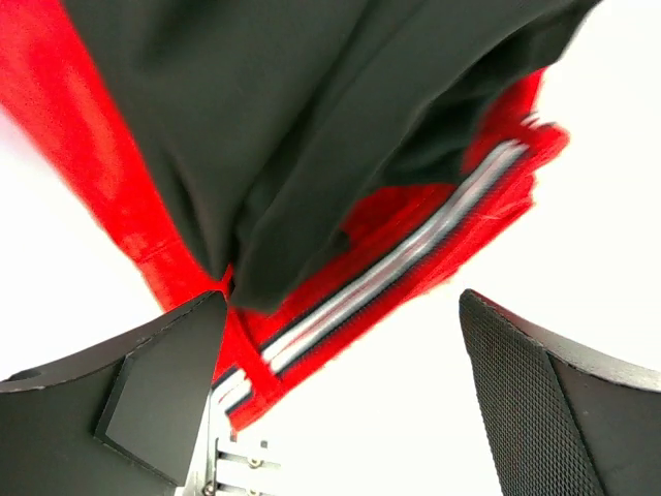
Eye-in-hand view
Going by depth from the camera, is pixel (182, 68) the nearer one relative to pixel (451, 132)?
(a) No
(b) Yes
(b)
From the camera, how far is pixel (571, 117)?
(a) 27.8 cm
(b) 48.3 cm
(a)
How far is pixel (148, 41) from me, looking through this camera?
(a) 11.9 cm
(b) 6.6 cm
(a)
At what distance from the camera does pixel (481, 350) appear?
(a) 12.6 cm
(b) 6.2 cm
(a)
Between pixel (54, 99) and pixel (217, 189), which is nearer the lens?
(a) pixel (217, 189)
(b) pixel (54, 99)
(a)
